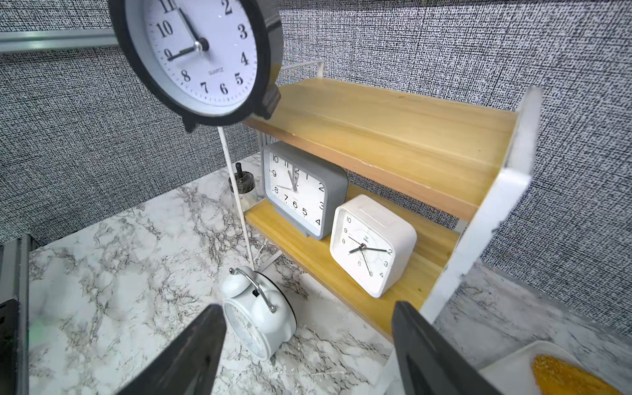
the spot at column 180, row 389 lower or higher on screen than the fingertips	Lower
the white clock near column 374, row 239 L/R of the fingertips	Right
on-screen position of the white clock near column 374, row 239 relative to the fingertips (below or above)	Above
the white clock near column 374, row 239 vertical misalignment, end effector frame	Down 6.5cm
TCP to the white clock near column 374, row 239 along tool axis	13.4cm
